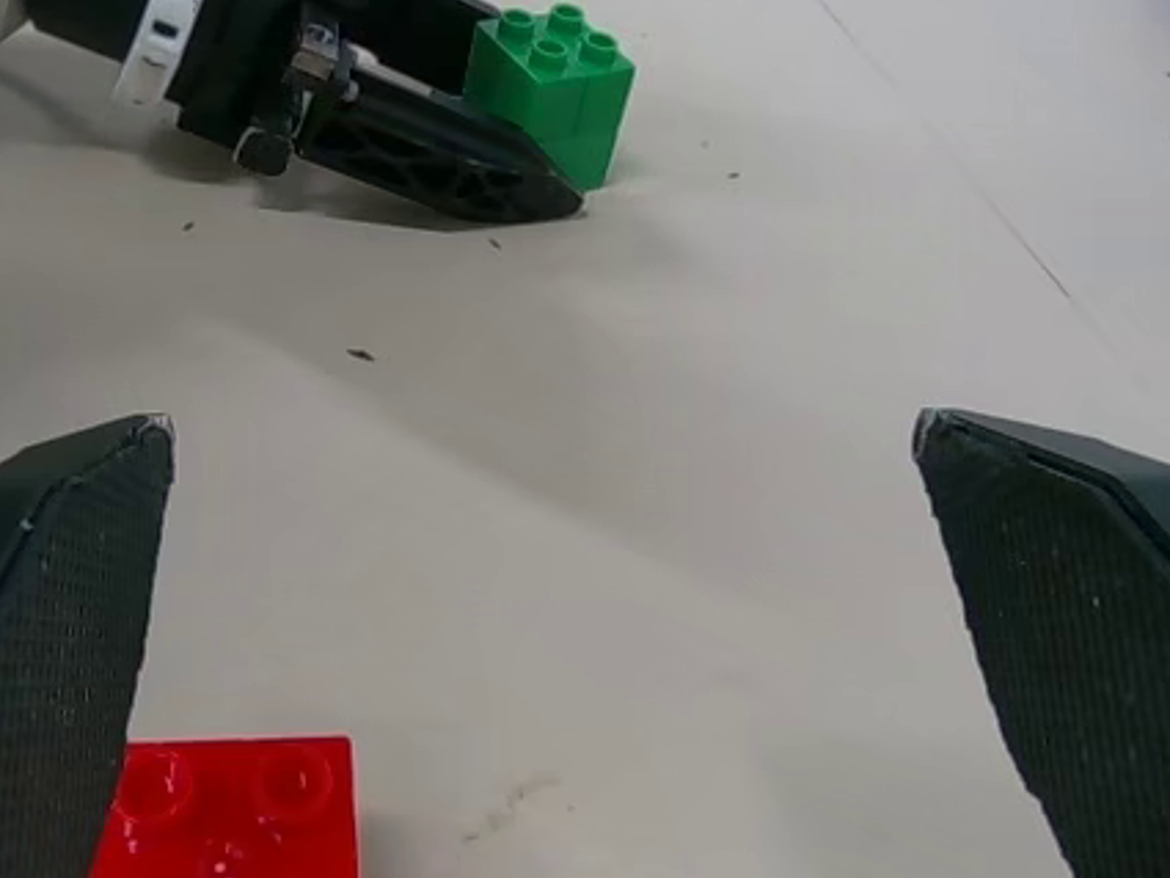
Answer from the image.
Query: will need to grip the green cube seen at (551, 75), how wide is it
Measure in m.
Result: I'd say 0.044m.
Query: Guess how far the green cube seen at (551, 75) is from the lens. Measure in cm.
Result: 26.4cm, roughly.
